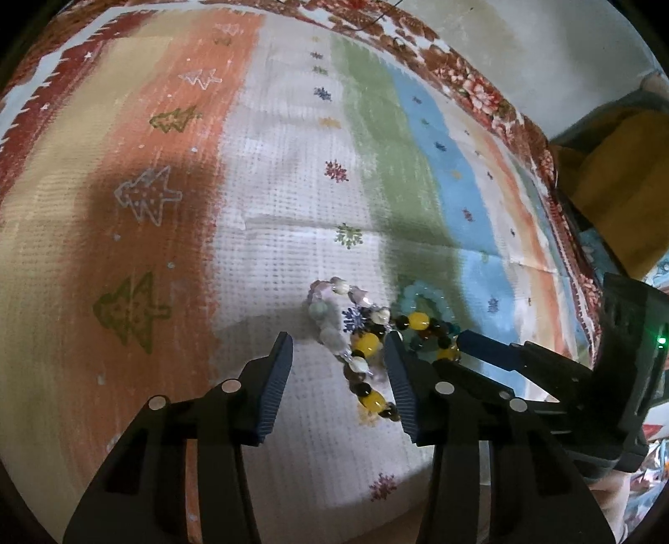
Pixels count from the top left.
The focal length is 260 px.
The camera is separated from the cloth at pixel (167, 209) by 118 mm.
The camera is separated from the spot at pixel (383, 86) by 305 mm.
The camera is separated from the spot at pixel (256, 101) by 174 mm.
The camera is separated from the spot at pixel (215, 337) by 115 mm.
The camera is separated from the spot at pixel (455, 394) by 71 mm.
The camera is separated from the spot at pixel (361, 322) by 162 mm.
